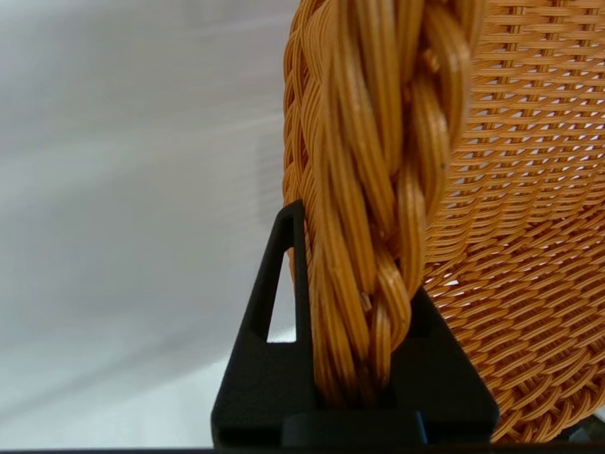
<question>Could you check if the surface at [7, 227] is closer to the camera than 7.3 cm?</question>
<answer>nope</answer>
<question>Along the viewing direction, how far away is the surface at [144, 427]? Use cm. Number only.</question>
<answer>25.5</answer>
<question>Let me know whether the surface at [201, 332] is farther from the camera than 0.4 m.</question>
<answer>nope</answer>
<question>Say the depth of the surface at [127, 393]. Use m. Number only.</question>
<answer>0.237</answer>
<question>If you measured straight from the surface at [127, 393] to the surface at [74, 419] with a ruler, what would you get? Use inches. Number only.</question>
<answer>1.2</answer>
